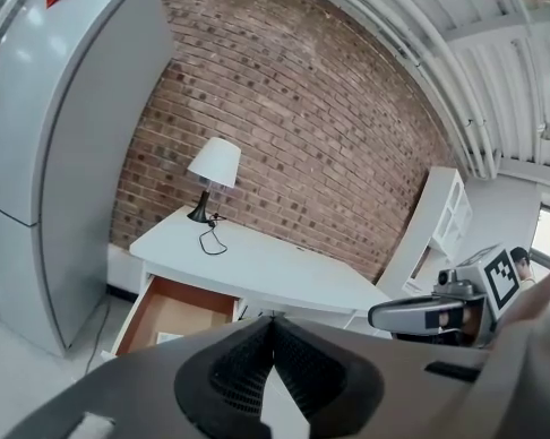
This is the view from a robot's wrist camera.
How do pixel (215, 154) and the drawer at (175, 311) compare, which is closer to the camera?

The drawer at (175, 311)

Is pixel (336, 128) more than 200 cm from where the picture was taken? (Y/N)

N

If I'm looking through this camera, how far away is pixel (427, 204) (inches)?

About 51.8 in

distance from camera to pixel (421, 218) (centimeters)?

About 132.5 cm

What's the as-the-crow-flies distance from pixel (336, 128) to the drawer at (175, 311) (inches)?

About 51.7 in

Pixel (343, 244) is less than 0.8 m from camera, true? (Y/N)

N

